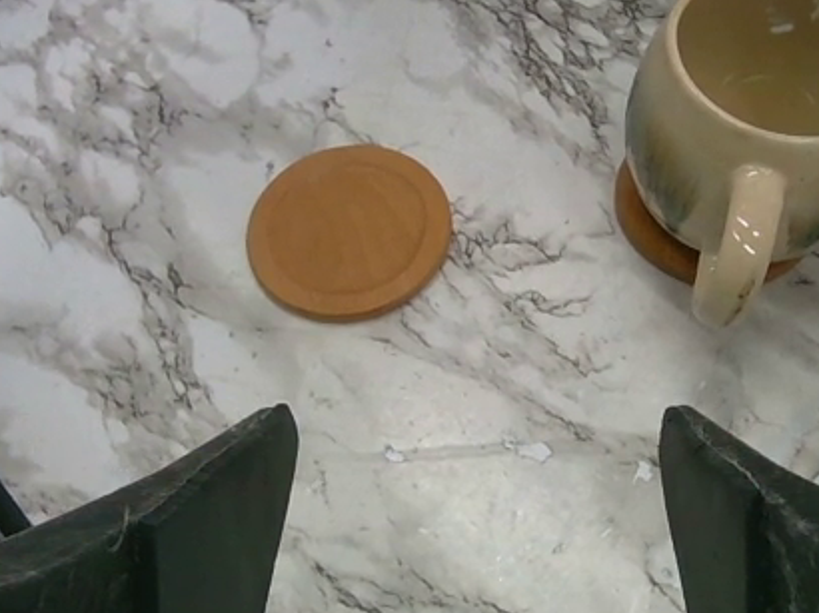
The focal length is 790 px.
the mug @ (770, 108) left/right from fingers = right 11.5 cm
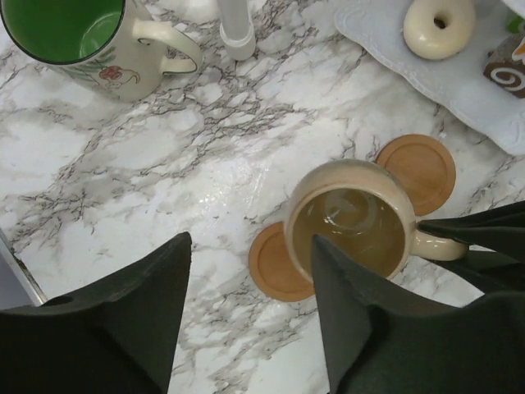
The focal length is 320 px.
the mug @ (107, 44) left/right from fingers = left 11.8 cm
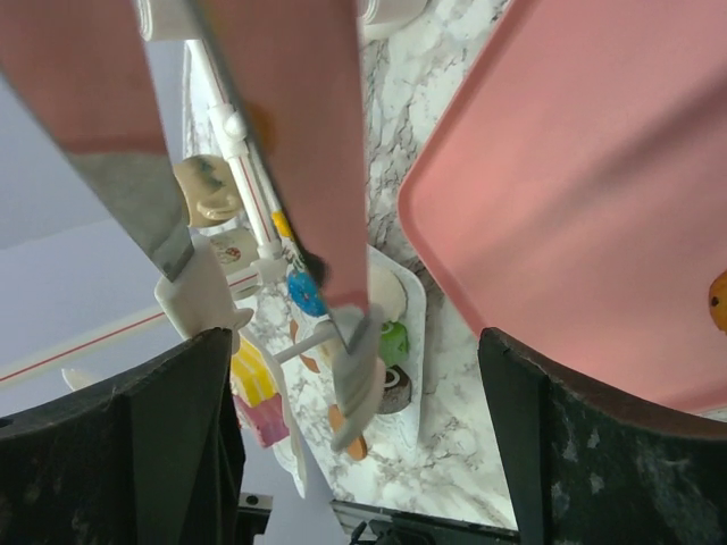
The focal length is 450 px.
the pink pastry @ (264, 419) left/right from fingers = left 8.1 cm
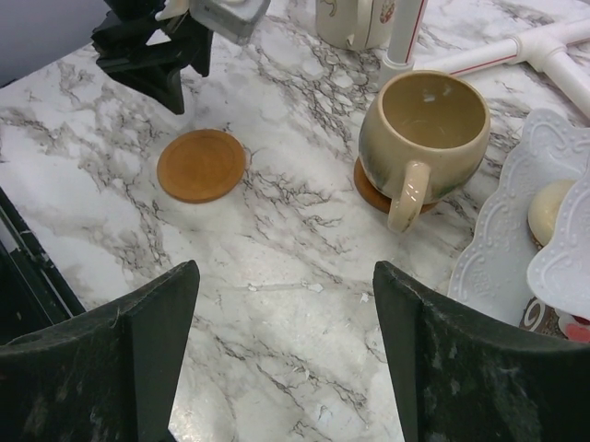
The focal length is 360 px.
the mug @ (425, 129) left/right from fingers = right 12.1 cm
